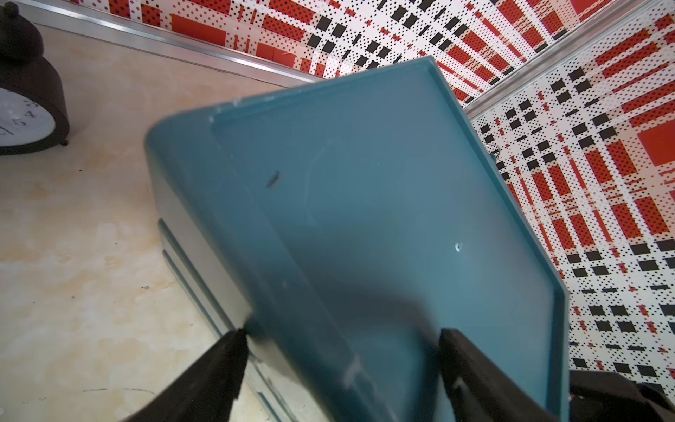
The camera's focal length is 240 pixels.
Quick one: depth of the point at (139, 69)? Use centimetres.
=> Its depth is about 27.5 cm.
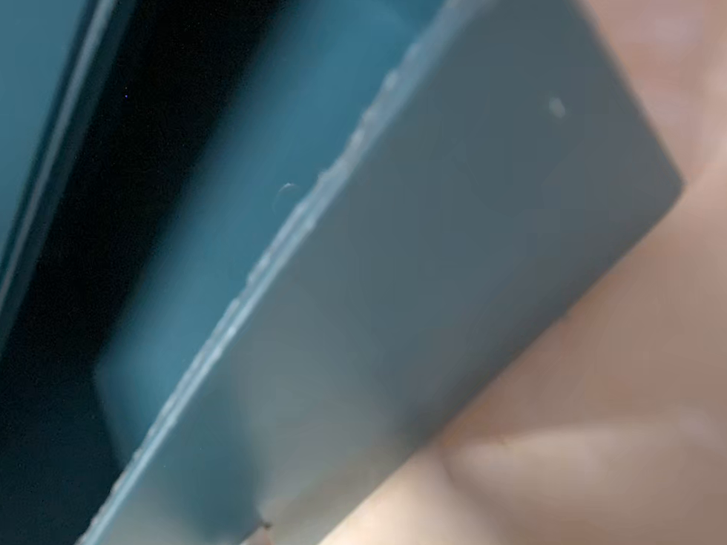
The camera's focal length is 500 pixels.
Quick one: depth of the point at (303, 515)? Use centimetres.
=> Its depth is about 10.4 cm.
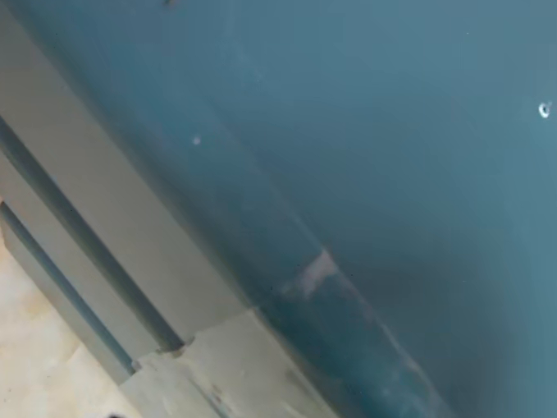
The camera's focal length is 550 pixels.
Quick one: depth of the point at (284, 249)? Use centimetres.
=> Its depth is about 10.2 cm.
